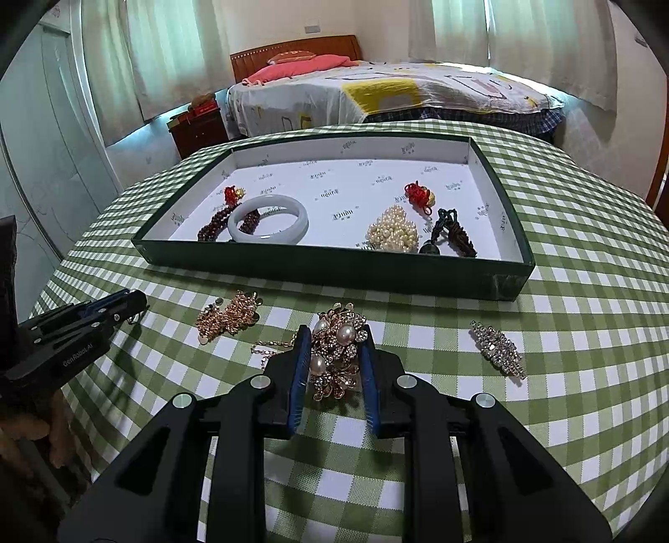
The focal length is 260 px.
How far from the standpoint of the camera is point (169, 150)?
1.902 m

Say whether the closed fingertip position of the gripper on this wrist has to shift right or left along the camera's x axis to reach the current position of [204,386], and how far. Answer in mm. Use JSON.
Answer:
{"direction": "left", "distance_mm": 79}

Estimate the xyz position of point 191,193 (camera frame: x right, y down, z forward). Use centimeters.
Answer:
(-17.7, -9.4, 27.4)

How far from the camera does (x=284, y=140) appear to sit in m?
0.309

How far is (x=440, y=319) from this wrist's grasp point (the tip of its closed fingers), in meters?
0.062

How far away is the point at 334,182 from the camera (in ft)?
0.867

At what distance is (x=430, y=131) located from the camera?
1.360ft

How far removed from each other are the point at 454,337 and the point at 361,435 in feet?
0.240

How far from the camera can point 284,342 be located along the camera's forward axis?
0.144 metres

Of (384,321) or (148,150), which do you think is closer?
(384,321)

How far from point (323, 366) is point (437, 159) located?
27.2cm

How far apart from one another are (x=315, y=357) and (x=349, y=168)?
234 mm

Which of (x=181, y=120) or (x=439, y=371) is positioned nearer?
(x=439, y=371)

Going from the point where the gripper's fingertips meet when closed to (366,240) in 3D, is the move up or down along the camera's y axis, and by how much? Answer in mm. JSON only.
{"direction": "up", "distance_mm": 58}

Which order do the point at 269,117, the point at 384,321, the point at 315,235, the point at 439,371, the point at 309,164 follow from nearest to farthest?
1. the point at 439,371
2. the point at 384,321
3. the point at 315,235
4. the point at 309,164
5. the point at 269,117

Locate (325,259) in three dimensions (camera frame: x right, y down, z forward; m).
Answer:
(-0.005, -0.006, 0.147)

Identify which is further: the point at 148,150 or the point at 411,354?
the point at 148,150

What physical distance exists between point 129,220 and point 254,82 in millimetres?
1886

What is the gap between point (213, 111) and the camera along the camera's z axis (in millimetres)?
1630

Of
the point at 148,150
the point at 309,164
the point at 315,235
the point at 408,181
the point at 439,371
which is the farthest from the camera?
the point at 148,150

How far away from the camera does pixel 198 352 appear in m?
0.146

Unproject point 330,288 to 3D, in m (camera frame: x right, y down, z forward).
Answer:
(-0.003, 0.012, 0.168)

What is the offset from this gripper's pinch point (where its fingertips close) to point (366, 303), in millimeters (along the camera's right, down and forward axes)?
(18, -16, 27)

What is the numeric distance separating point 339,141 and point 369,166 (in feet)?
0.177

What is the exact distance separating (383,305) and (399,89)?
602mm

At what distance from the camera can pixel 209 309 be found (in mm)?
159

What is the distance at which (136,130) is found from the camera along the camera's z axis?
1532 millimetres
